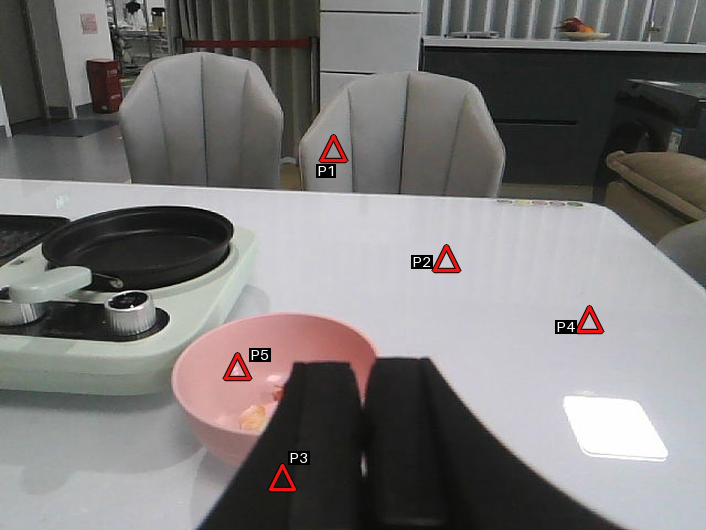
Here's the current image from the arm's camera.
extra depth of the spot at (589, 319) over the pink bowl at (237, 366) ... 5.7 inches.
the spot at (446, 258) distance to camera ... 26.3 inches.
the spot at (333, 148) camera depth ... 51.7 inches.
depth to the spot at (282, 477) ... 2.9 inches.
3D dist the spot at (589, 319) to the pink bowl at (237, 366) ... 13.7 inches.
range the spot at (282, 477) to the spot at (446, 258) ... 24.0 inches.
